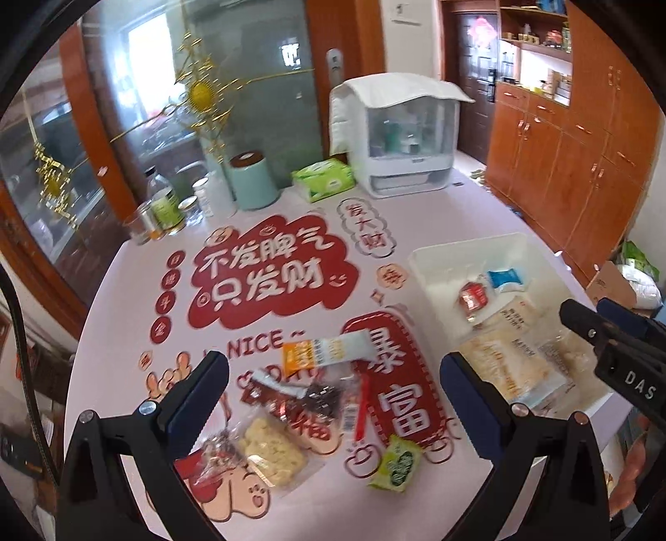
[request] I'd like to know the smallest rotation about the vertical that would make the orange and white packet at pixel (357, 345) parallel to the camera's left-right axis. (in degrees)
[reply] ~9 degrees
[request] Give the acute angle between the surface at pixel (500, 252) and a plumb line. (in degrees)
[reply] ~7 degrees
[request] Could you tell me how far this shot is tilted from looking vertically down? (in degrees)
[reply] ~44 degrees
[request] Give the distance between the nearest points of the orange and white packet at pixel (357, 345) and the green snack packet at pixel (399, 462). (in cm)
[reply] ~10.1 cm
